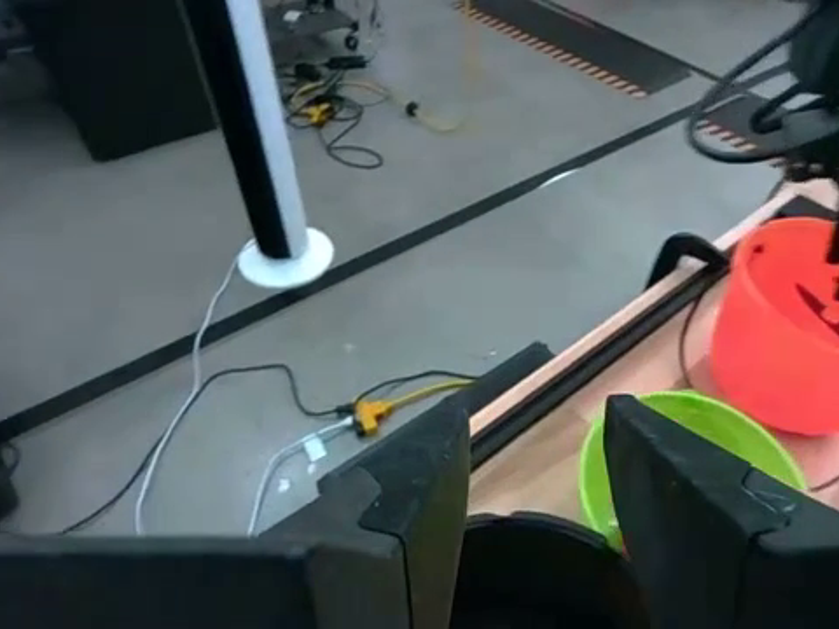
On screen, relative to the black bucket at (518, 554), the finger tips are higher.
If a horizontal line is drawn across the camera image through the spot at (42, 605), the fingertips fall above it.
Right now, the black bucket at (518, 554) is 243 millimetres from the gripper tips.
